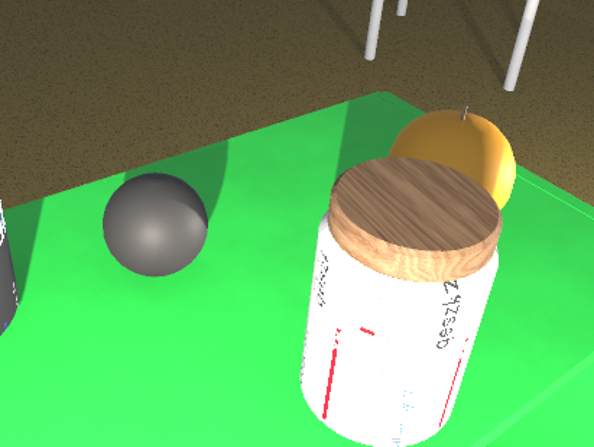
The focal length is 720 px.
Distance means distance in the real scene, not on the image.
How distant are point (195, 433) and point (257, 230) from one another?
0.498ft

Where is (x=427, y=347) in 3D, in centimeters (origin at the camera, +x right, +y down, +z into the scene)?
(5.0, 4.8, 28.2)

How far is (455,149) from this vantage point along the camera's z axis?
413 mm

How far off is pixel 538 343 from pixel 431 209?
14.8cm

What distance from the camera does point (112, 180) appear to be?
47.4 centimetres

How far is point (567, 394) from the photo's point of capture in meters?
0.554

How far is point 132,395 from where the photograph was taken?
1.100 feet

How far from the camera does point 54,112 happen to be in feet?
5.227

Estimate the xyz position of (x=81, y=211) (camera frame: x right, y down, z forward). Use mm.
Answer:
(-133, -7, 444)

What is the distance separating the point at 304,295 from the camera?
1.312 ft

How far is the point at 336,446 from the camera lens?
0.323 meters

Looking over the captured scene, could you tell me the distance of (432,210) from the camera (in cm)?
27.9

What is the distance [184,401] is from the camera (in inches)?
13.20

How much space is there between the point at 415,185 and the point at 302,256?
0.146 m

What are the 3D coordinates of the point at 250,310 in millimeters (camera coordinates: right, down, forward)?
(-25, 46, 387)
